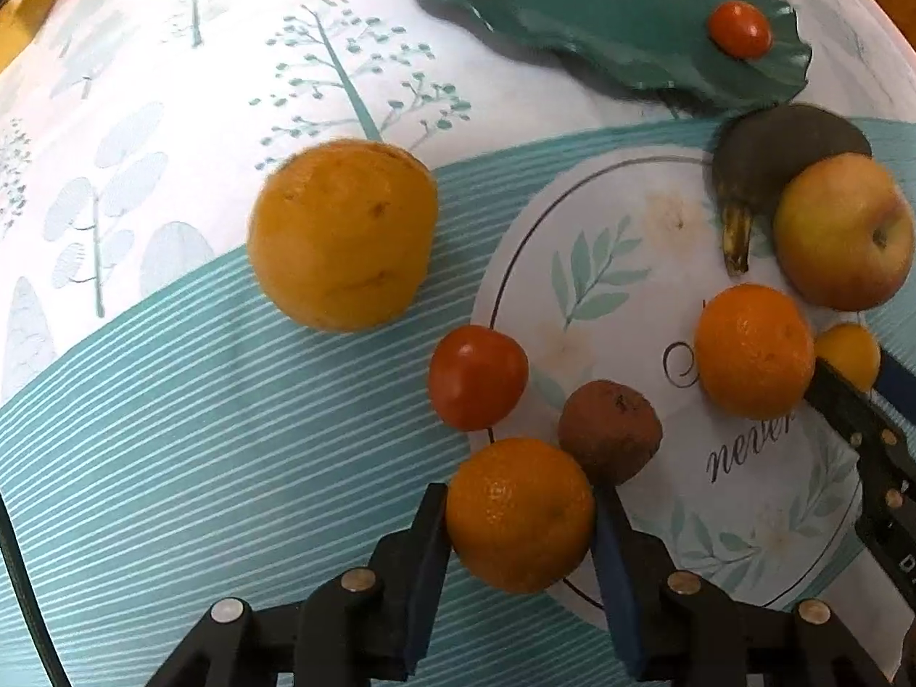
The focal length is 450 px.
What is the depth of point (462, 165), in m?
0.14
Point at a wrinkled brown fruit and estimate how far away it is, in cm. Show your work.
Position in the image: (608, 430)
Endpoints: (575, 391), (642, 468)
Size in pixels = √((642 - 575)² + (468 - 391)²) = 102 px
Physical size ≈ 2.9 cm
Distance = focal length × physical size / size in pixels = 450 × 2.9 / 102 = 12.8 cm
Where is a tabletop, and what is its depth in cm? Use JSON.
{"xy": [176, 416], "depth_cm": 12.0}
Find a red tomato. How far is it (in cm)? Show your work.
Position in the image: (476, 377)
Endpoints: (451, 427), (499, 332)
Size in pixels = √((499 - 451)² + (427 - 332)²) = 106 px
Physical size ≈ 2.9 cm
Distance = focal length × physical size / size in pixels = 450 × 2.9 / 106 = 12.3 cm
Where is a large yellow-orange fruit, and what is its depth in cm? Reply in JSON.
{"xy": [341, 233], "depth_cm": 9.1}
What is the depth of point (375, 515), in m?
0.13
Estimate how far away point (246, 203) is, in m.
0.13
